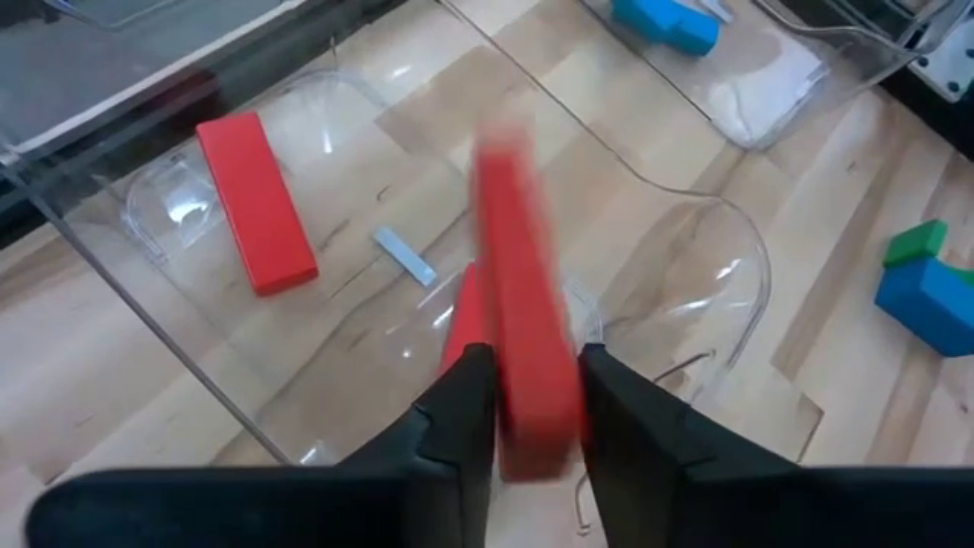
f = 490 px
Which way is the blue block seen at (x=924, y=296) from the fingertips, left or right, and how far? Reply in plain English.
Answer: It's 256mm right.
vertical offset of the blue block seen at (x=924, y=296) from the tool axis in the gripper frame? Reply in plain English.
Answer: The up/down offset of the blue block seen at (x=924, y=296) from the tool axis, in the tool frame, is 57mm down.
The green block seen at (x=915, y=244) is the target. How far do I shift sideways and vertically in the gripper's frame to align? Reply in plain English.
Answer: It's 267mm right and 33mm down in the gripper's frame.
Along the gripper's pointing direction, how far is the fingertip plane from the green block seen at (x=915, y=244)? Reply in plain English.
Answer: Approximately 213mm.
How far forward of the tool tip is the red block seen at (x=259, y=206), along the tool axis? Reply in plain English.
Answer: 132mm ahead.
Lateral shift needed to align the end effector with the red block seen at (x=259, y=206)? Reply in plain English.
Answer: For the red block seen at (x=259, y=206): 120mm left.
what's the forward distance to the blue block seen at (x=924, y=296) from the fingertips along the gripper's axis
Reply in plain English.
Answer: Something like 183mm.
